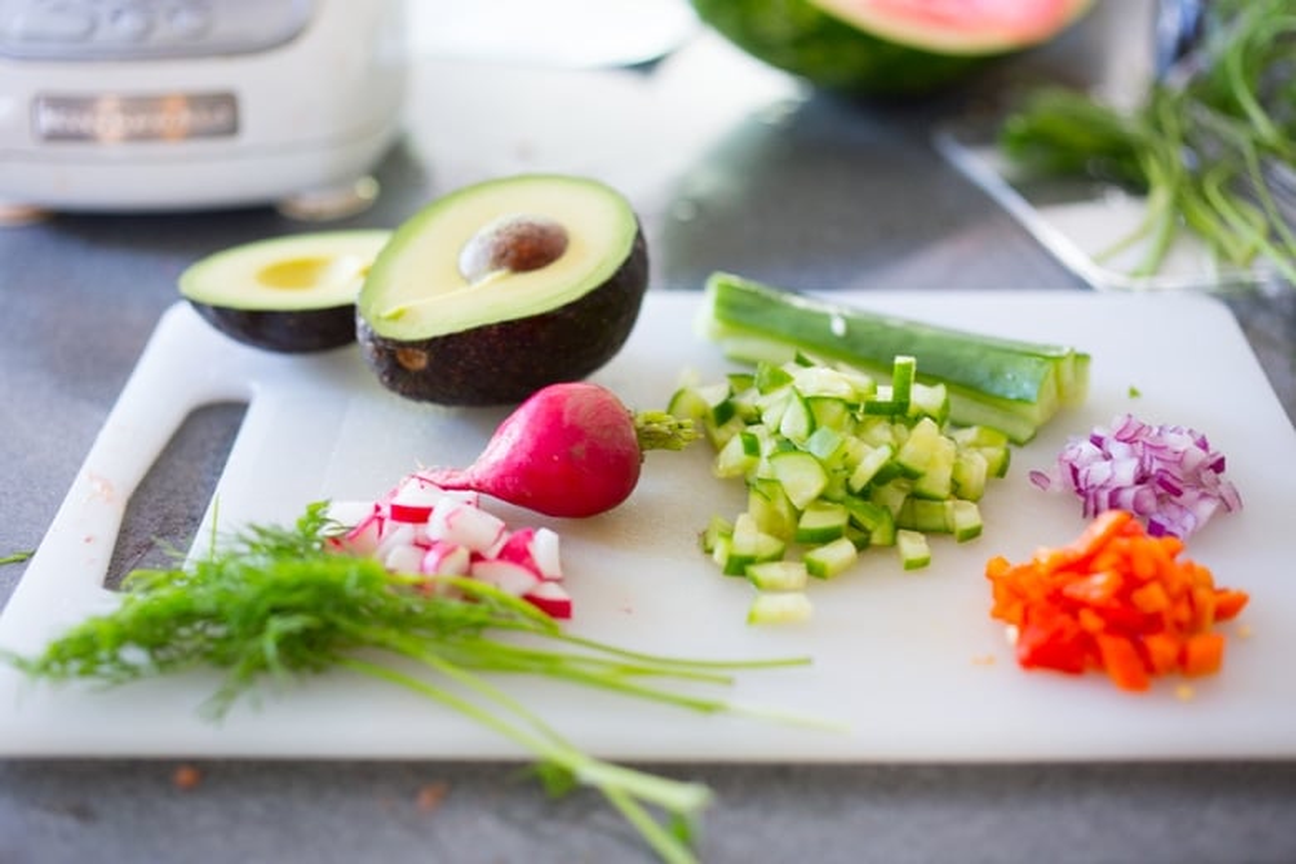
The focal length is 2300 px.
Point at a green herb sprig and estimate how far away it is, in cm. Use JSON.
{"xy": [389, 617], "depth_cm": 64.5}
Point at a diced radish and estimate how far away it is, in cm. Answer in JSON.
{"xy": [454, 542], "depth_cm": 67.3}
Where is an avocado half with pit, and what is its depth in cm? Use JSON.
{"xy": [502, 291], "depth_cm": 74.1}
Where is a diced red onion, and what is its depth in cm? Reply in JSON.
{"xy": [1145, 476], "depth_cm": 71.8}
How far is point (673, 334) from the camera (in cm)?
83.7
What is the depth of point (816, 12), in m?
0.999
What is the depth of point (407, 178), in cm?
102.2
